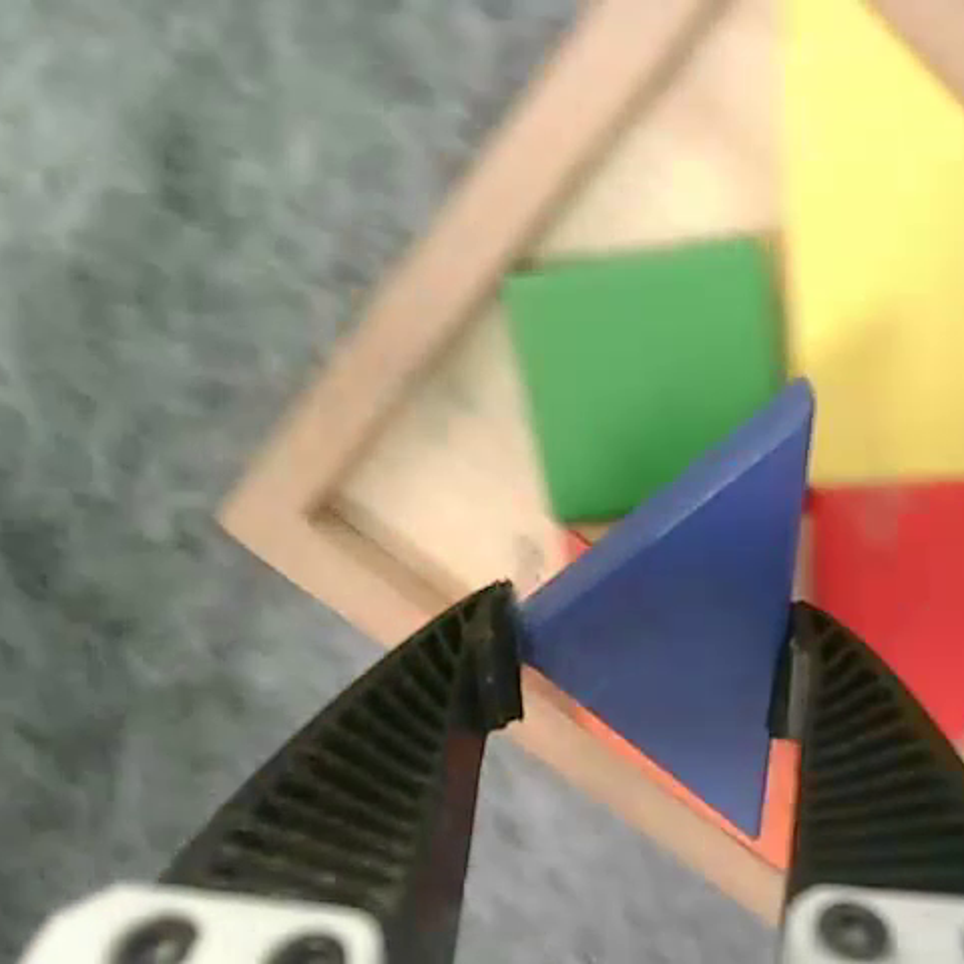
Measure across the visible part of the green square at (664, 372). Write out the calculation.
Actual span ≈ 3.8 cm
Endpoints: (525, 402), (784, 347)
Span in the image = √((784 - 525)² + (402 - 347)²) = 265 px
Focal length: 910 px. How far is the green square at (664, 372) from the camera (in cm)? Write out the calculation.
Depth = focal length · actual span / span in the image = 910 · 3.8 / 265 = 13.0 cm
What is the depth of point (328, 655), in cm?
15.9
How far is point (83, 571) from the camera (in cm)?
15.5
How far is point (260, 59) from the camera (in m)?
0.127
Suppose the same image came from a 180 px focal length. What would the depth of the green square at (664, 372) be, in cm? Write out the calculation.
Depth = focal length · actual span / span in the image = 180 · 3.8 / 265 = 2.6 cm
